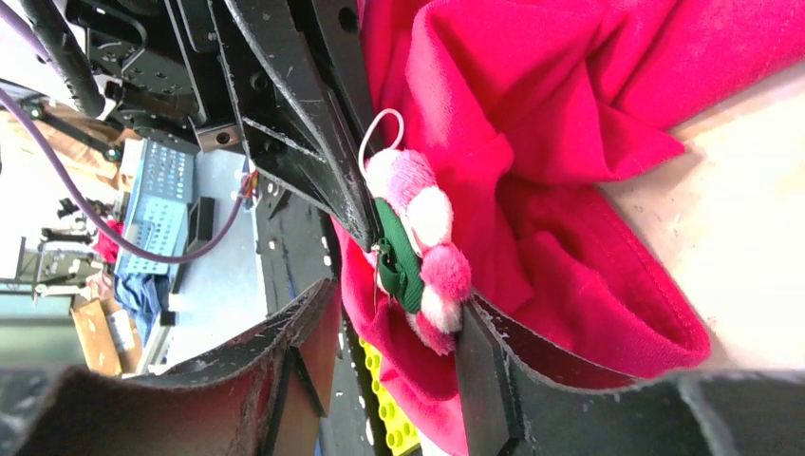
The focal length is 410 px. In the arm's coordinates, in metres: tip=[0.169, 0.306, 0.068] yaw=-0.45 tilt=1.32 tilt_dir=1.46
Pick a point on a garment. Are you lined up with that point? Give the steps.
Garment: pixel (540, 89)
Going straight down, the gripper lands at: (391, 287)
Gap right in the picture ≈ 0.055 m
Gap up in the picture ≈ 0.061 m
Picture right, in the arm's axes = (cos(yaw), sin(yaw)) = (cos(-0.45), sin(-0.45)) = (0.900, -0.435)
Picture up, in the arm's axes = (-sin(yaw), cos(yaw)) = (0.435, 0.900)
Move = gap right × picture right + gap up × picture up = 0.055 × (0.900, -0.435) + 0.061 × (0.435, 0.900) = (0.076, 0.031) m
Goal = tip + move = (0.169, 0.306) + (0.076, 0.031) = (0.245, 0.337) m
Distance to move = √(0.076² + 0.031²) = 0.082 m
Lined up (within 0.02 m)? 0.082 ≥ 0.02, so no
